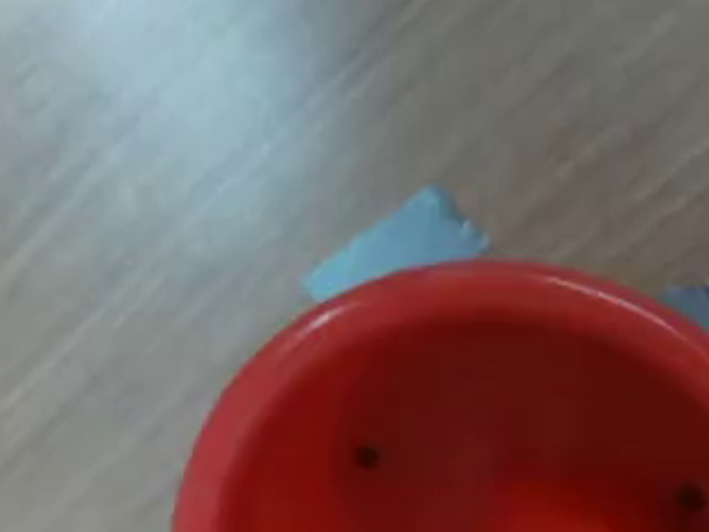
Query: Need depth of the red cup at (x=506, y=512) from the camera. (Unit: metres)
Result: ~0.268 metres
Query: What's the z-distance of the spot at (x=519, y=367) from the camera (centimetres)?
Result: ~26.3 centimetres
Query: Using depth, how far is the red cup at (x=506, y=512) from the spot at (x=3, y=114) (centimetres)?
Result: ~13.0 centimetres
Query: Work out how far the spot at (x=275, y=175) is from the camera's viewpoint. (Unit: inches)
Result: ~10.8 inches
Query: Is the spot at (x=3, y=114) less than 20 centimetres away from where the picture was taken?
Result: no
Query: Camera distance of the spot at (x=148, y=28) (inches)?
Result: ~10.9 inches
